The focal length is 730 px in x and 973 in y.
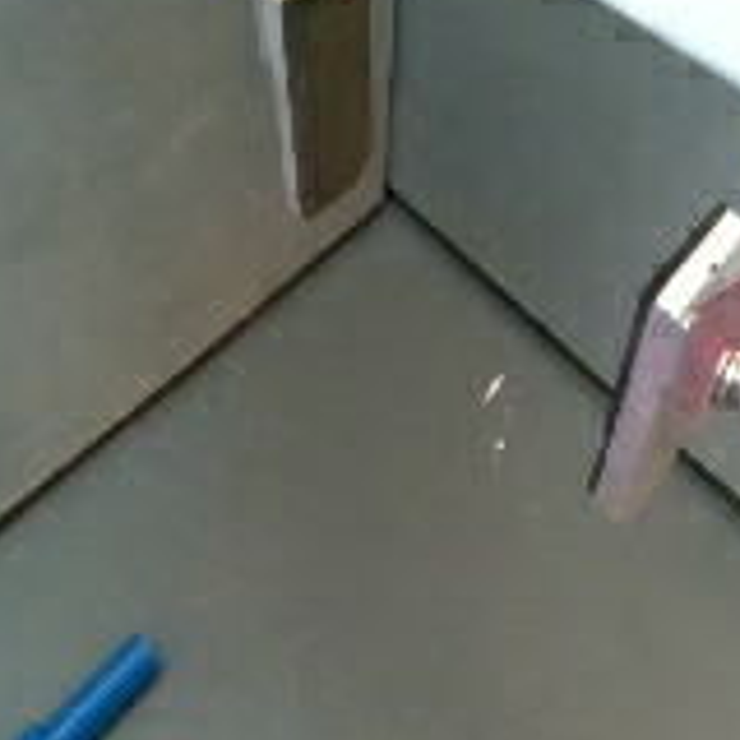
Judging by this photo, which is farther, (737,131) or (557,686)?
(737,131)

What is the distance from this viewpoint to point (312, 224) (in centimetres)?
42.1

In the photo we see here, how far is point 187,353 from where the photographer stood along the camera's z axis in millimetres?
384

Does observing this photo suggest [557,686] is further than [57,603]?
No

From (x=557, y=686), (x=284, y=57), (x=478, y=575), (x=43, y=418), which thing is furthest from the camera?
(x=43, y=418)

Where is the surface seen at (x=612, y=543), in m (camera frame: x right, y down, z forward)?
(0.112, 0.060, 0.325)

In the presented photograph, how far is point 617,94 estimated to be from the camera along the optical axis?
0.370 m

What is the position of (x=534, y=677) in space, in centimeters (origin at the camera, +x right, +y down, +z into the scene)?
(6.9, 9.7, 29.4)

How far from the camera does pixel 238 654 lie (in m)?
0.307

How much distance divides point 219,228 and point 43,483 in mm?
130

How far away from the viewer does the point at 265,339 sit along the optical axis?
0.400m

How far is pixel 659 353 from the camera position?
0.112m

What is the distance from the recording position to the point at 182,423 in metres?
0.373

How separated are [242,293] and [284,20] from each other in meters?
0.280

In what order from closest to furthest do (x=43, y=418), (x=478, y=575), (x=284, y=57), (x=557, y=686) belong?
(x=284, y=57)
(x=557, y=686)
(x=478, y=575)
(x=43, y=418)

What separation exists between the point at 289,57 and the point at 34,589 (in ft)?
0.883

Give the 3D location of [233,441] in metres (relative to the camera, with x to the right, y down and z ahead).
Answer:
(-0.068, 0.027, 0.366)

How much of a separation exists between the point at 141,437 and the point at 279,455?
7.1cm

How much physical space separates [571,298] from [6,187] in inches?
10.80

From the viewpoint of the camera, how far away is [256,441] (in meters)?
0.365

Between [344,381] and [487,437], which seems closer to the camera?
[487,437]

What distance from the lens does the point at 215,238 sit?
15.44 inches

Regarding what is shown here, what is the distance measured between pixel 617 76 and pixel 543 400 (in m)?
0.129
